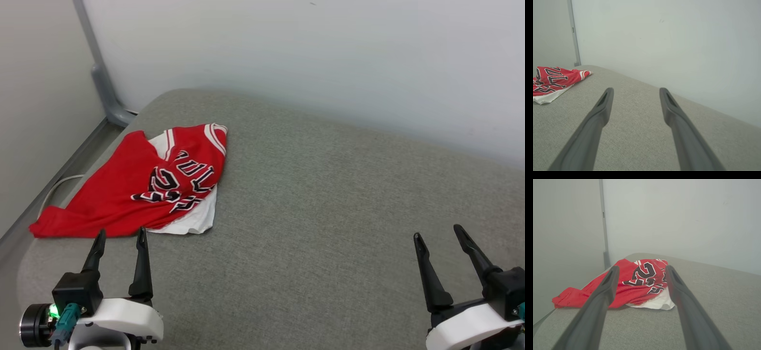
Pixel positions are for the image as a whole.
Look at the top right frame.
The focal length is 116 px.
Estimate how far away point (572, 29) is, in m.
0.888
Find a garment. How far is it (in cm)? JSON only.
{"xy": [541, 83], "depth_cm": 35.5}
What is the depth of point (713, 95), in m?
0.511
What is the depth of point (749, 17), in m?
0.366
